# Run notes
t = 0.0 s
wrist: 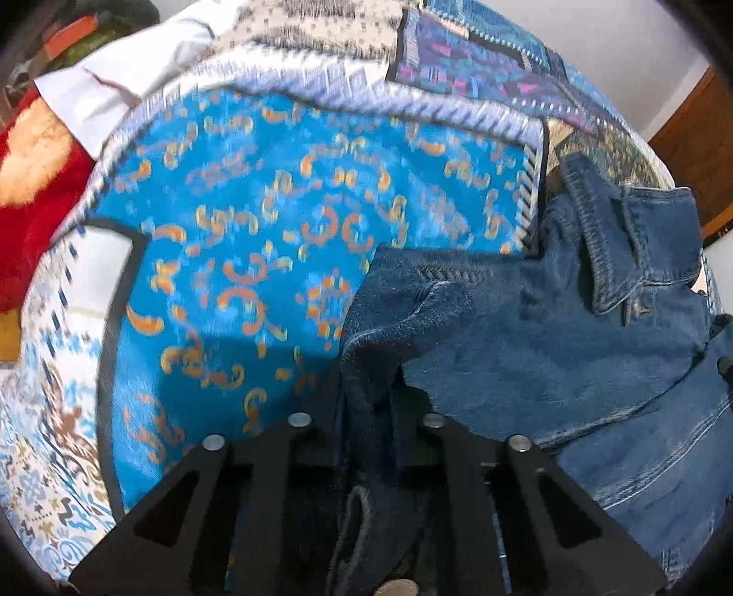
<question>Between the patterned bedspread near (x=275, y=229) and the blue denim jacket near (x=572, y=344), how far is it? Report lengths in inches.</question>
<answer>About 6.9 inches.</answer>
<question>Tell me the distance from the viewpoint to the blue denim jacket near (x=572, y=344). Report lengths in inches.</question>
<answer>About 5.2 inches.</answer>
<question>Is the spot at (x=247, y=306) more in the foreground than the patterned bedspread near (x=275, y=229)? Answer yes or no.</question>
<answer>Yes.</answer>
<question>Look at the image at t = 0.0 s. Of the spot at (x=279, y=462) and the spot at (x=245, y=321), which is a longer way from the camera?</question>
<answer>The spot at (x=245, y=321).</answer>
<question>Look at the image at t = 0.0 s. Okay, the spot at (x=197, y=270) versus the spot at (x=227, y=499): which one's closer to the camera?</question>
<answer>The spot at (x=227, y=499).</answer>
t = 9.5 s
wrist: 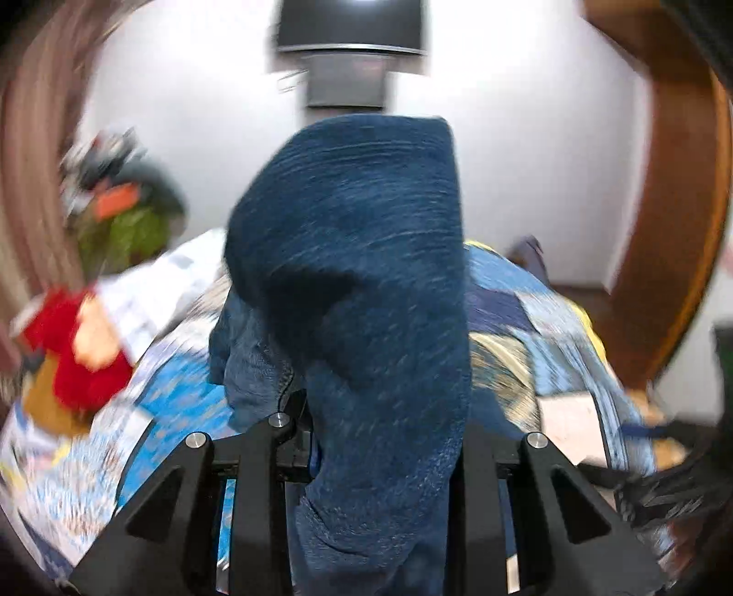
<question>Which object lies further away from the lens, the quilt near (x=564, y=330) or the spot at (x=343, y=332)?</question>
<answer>The quilt near (x=564, y=330).</answer>
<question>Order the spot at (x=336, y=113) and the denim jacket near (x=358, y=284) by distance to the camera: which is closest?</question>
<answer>The denim jacket near (x=358, y=284).</answer>
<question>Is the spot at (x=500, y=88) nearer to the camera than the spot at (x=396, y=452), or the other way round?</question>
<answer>The spot at (x=396, y=452).</answer>
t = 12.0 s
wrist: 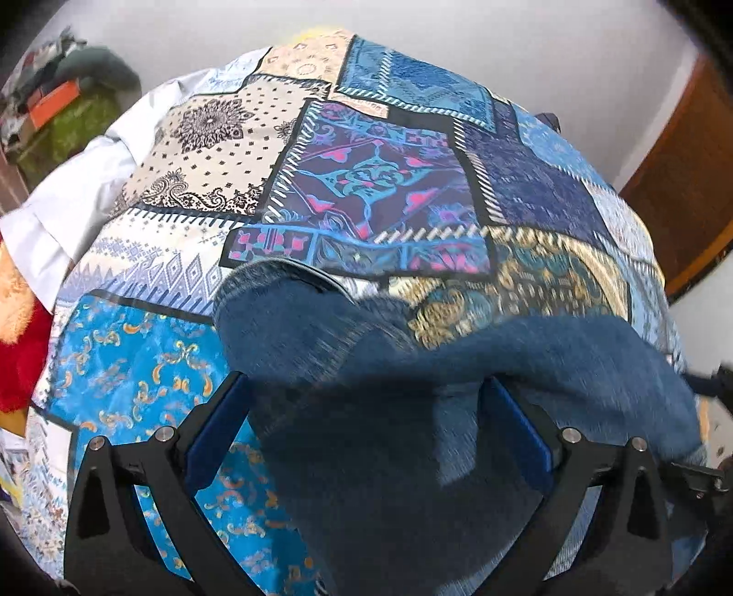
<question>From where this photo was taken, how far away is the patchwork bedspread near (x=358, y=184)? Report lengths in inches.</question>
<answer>About 10.4 inches.</answer>
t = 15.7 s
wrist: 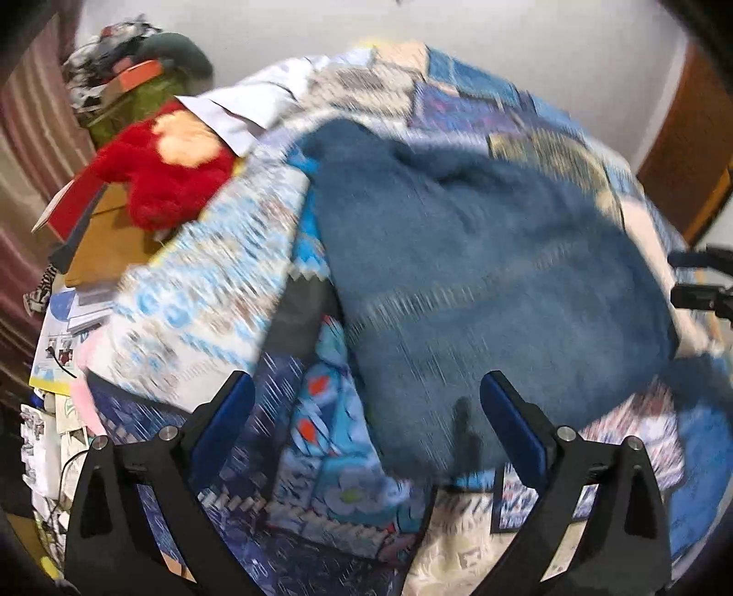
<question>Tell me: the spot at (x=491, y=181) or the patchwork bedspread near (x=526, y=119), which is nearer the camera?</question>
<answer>The spot at (x=491, y=181).</answer>
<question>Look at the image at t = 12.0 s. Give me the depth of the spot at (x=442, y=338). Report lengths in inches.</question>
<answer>About 6.8 inches.</answer>
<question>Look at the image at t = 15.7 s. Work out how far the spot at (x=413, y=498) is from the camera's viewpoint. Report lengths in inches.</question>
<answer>About 6.9 inches.</answer>
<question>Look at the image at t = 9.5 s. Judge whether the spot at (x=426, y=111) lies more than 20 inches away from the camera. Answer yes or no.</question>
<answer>Yes.</answer>
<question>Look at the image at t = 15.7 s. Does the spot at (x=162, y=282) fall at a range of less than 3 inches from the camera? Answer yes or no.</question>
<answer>No.</answer>
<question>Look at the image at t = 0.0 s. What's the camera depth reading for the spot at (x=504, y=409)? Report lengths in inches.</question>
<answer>About 4.5 inches.</answer>
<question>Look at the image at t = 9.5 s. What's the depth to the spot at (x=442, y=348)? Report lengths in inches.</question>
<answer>About 2.4 inches.</answer>
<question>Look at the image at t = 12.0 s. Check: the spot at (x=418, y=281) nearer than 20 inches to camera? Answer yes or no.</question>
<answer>Yes.</answer>
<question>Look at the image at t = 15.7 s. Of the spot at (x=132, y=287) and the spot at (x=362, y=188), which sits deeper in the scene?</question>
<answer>The spot at (x=362, y=188).</answer>
